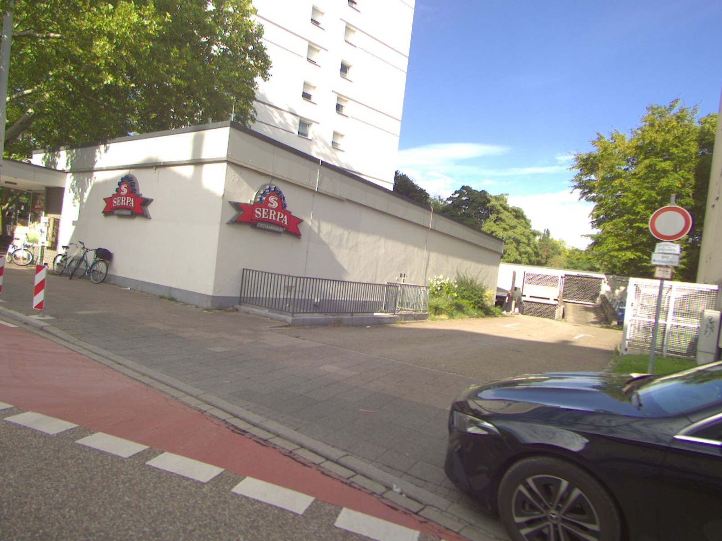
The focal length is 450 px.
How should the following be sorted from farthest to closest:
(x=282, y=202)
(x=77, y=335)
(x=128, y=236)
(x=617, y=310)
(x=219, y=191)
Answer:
(x=617, y=310), (x=128, y=236), (x=282, y=202), (x=219, y=191), (x=77, y=335)

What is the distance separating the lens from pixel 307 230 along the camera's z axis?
13419 mm

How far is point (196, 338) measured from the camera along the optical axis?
7671 millimetres

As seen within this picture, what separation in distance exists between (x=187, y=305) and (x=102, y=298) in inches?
80.2

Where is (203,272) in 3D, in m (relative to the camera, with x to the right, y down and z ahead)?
(-3.96, 0.07, 11.07)

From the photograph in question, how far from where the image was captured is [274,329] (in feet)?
30.9

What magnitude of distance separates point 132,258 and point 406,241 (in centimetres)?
1037

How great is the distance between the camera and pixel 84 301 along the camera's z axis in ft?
32.9

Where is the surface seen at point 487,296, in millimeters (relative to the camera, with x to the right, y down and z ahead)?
(7315, 1468, 26012)

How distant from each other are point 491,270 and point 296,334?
68.4 feet

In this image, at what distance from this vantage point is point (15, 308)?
26.8 feet

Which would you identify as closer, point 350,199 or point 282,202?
point 282,202

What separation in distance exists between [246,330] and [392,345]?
10.0 ft

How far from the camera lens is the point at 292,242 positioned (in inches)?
508

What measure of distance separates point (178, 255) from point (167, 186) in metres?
1.96

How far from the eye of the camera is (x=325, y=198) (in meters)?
14.0

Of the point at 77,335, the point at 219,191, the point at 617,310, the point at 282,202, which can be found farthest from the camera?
the point at 617,310

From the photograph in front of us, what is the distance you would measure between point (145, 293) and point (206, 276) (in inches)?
105

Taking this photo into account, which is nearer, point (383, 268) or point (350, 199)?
point (350, 199)

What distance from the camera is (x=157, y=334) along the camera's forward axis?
7.66 metres

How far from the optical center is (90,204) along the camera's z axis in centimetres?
1472

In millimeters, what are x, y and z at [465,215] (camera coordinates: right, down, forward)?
(16024, -8085, 69333)

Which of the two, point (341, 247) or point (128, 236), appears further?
point (341, 247)
